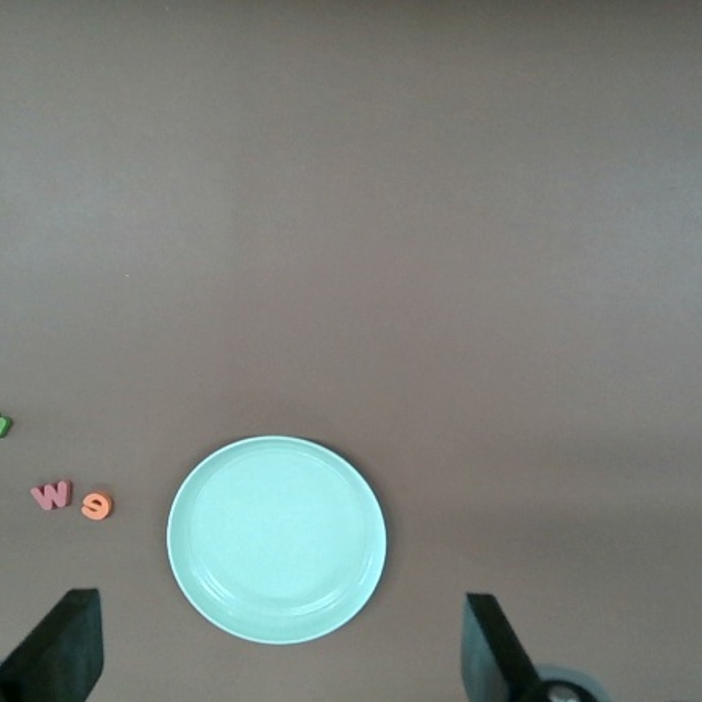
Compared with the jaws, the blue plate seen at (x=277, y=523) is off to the left.
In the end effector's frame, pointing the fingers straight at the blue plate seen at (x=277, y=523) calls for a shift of 3.2 cm left and 11.6 cm down.
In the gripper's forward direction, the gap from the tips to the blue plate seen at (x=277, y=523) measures 39.6 cm.
